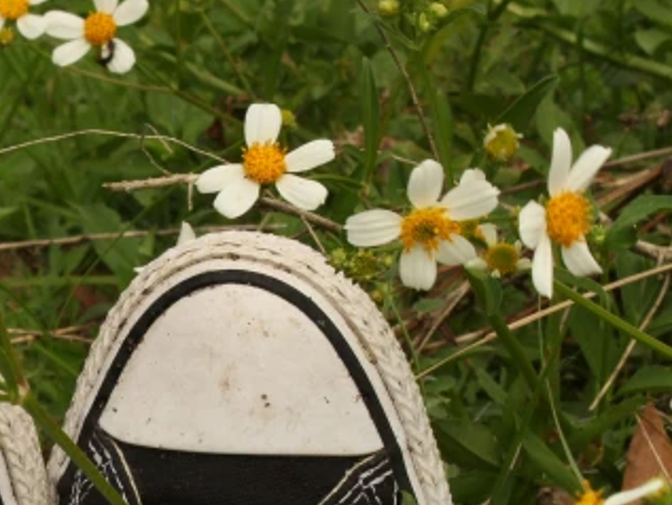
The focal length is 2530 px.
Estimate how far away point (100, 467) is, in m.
0.725
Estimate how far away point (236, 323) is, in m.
0.711
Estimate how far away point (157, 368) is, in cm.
72.1
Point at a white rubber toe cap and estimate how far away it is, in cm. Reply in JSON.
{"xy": [238, 382], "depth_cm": 71.2}
